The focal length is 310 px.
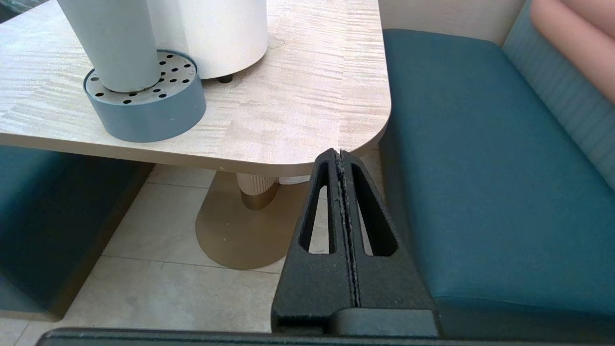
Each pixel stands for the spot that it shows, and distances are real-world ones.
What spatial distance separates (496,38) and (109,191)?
5.911 feet

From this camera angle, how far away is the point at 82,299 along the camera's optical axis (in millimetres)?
921

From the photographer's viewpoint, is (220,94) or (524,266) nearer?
(220,94)

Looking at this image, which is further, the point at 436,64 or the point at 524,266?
the point at 436,64

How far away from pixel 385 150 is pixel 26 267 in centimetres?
102.9

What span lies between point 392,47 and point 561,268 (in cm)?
99.3

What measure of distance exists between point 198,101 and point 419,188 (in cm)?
57.4

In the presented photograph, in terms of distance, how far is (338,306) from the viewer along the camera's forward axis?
7.0 cm

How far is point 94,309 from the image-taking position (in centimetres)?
90.3

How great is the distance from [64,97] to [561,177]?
104.8cm

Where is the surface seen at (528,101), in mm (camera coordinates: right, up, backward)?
(737, 241, -1018)

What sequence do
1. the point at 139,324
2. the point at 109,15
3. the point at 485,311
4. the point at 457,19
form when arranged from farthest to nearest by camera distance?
the point at 457,19
the point at 139,324
the point at 485,311
the point at 109,15

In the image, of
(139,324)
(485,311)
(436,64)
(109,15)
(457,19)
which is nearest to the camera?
(109,15)

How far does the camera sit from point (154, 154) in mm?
330

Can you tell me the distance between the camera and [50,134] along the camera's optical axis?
1.140 ft

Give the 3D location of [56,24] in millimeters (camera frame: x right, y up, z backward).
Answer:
(-459, 271, -555)

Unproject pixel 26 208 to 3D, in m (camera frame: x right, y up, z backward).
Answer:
(-0.646, -0.081, -0.695)

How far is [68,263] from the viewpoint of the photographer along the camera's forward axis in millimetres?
858

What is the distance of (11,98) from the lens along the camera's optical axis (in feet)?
1.324

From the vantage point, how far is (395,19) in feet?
4.992

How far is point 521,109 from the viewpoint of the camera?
0.986 metres

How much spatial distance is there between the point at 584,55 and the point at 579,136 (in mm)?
260

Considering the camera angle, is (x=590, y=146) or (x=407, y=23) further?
(x=407, y=23)
